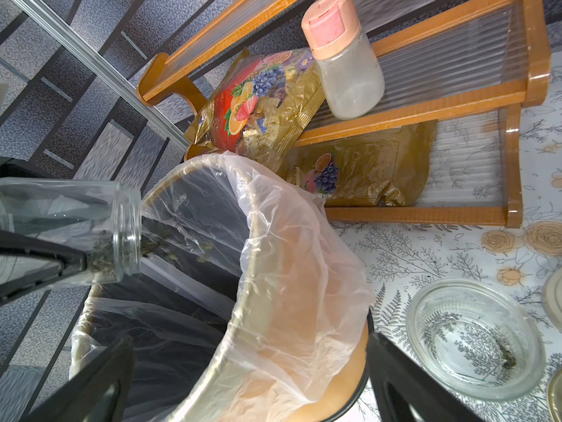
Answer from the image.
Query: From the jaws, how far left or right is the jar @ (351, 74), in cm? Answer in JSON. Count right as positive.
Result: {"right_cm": 10.9}
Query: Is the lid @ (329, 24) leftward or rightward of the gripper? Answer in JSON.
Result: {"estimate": "right"}
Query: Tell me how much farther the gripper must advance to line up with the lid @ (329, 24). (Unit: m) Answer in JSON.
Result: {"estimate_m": 0.209}
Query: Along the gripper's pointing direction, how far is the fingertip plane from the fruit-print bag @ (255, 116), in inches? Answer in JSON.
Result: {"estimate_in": 11.9}
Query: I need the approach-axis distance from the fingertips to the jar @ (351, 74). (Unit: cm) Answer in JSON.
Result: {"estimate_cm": 22.7}
